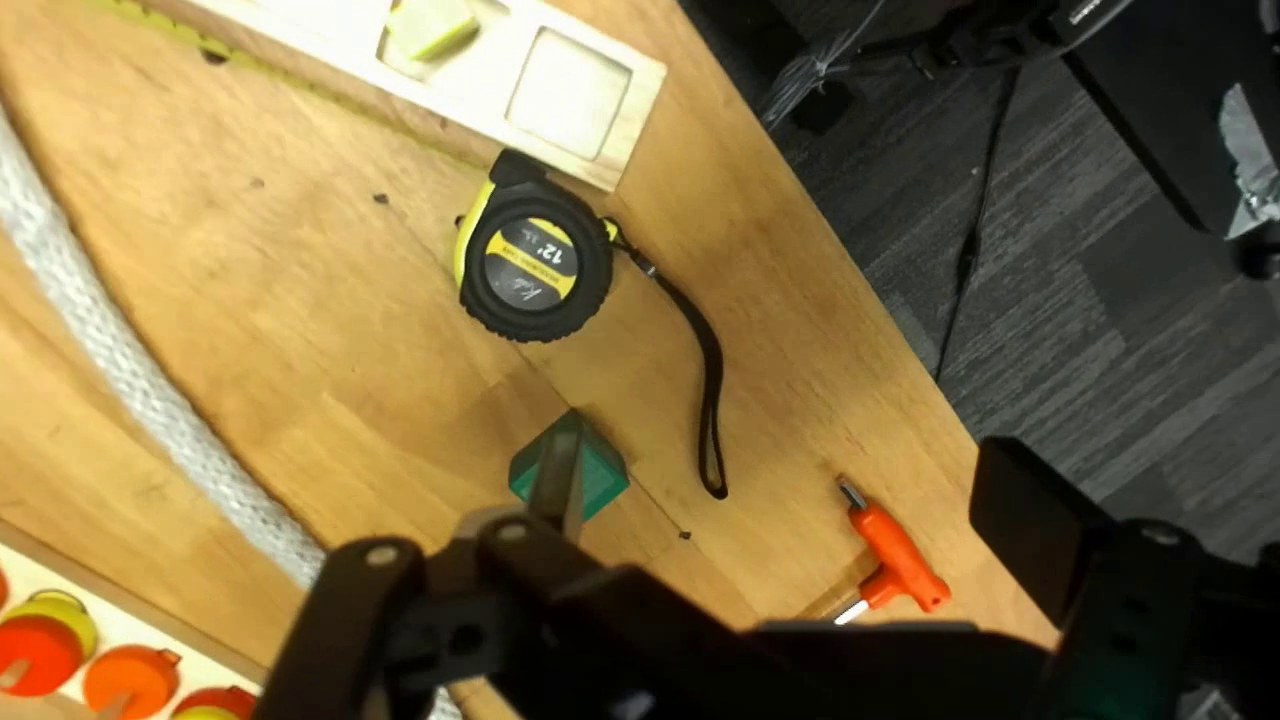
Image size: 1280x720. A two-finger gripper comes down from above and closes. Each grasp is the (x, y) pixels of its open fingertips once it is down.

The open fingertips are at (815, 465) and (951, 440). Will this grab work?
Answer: No

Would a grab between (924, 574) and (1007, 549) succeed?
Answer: No

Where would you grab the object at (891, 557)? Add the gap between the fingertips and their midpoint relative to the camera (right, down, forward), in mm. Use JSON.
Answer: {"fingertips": [[838, 549], [938, 531]], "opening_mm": 52, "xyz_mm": [125, 89, 372]}

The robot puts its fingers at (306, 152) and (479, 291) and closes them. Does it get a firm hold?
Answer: No

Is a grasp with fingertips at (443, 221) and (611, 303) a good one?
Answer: Yes

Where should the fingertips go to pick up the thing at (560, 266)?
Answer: [[433, 237], [633, 264]]

